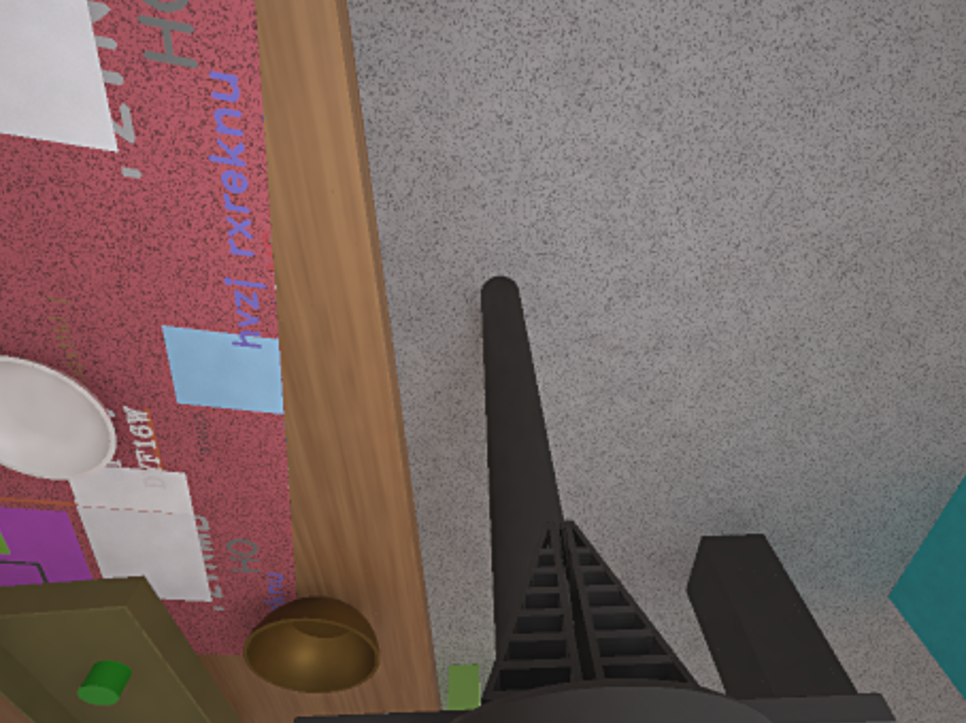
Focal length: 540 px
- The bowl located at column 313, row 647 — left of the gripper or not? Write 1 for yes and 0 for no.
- 1
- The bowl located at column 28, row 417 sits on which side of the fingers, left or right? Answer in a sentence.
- That's left.
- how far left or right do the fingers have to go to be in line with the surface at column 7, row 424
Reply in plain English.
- Roughly 288 mm to the left for the surface at column 7, row 424.
